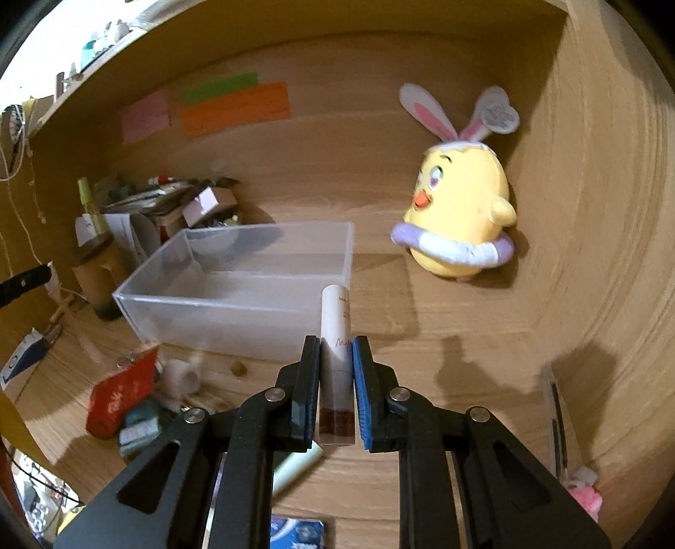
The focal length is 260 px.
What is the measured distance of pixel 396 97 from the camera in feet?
1.021

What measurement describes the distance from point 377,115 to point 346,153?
0.258ft

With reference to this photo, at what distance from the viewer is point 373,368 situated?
92 mm

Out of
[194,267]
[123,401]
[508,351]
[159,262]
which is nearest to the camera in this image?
[123,401]

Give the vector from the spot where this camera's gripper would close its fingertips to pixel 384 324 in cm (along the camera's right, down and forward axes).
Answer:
(5.5, 1.1, 14.5)

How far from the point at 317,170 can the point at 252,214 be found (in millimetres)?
145

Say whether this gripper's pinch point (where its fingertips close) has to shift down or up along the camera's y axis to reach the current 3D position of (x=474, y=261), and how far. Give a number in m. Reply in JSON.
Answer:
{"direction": "up", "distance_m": 0.056}

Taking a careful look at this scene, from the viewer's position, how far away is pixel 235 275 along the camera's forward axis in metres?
0.369

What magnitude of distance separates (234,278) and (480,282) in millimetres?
350

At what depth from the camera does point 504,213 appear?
0.200m

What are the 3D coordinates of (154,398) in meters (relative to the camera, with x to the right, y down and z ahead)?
(-0.155, 0.102, 0.169)

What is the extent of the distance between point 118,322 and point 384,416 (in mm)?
408

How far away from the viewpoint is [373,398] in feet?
0.246

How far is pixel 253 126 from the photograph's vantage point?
36.0 centimetres

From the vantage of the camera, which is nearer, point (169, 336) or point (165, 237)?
point (169, 336)

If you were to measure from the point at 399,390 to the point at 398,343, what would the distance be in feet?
0.591

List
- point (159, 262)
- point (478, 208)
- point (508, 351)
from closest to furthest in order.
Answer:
point (508, 351) < point (478, 208) < point (159, 262)

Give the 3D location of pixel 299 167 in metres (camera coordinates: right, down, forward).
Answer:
(-0.055, -0.185, 0.397)

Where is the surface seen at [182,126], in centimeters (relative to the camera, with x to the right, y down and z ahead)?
(-27.8, -28.4, 35.9)

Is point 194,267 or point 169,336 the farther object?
point 194,267

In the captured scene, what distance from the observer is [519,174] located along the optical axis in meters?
0.249

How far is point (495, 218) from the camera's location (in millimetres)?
215

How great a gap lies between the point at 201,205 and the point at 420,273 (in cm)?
35.3

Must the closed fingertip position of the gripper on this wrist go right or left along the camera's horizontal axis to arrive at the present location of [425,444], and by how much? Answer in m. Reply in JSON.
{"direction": "right", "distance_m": 0.023}

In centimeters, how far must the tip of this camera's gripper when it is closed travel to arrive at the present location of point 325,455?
10.0

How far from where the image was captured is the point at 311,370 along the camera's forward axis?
0.092 m

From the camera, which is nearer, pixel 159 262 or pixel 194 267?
pixel 159 262
